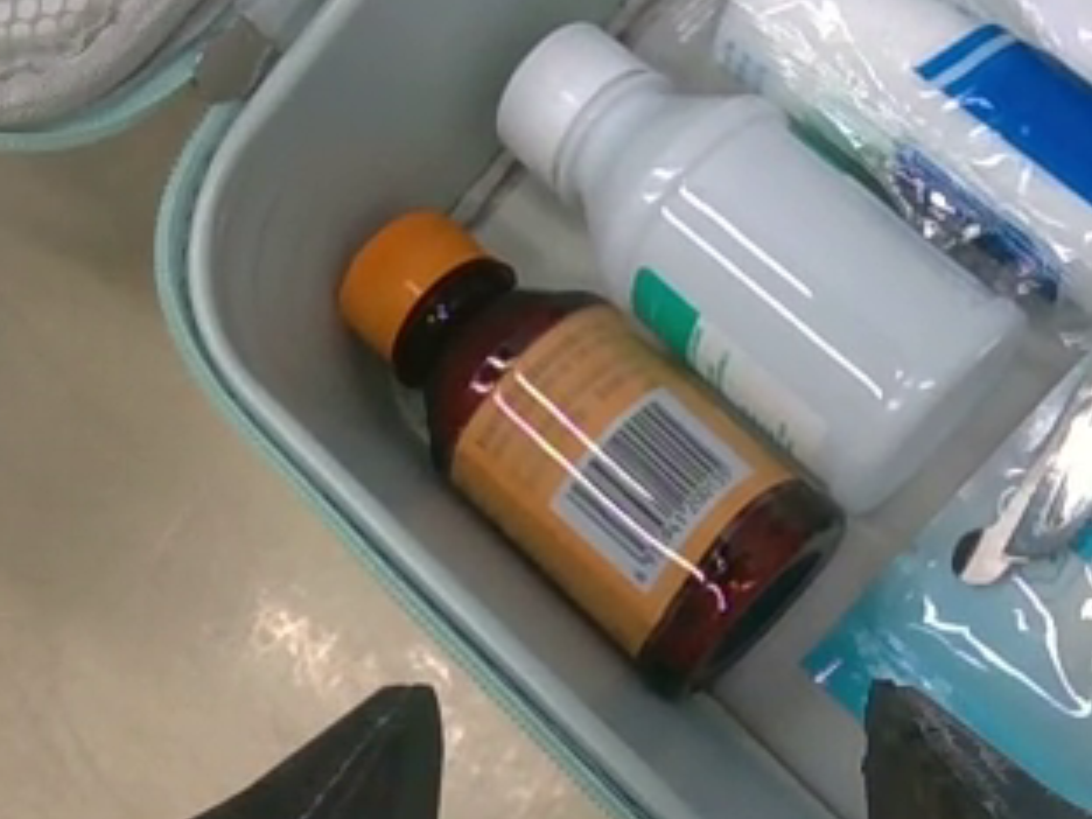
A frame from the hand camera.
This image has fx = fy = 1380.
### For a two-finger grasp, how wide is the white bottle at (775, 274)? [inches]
1.6 in

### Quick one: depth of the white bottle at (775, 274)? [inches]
9.0 in

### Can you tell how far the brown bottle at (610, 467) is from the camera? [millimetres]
230 mm

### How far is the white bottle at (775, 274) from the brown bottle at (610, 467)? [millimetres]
42 mm

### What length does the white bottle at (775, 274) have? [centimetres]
10.0 cm

